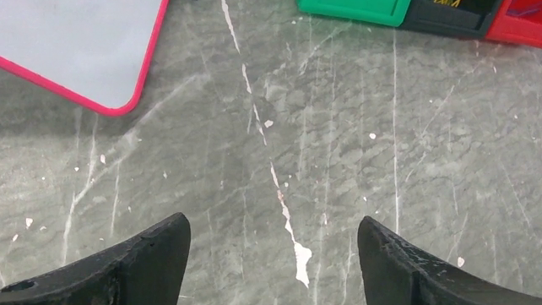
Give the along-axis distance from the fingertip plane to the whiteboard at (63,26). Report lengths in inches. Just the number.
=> 6.0
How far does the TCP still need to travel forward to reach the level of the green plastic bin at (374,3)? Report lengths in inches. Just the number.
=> 11.6
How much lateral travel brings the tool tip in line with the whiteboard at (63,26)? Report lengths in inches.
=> 5.8 to the left
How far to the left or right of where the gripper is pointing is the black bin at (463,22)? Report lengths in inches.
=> 8.2 to the right
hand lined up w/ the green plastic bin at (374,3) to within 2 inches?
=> No.
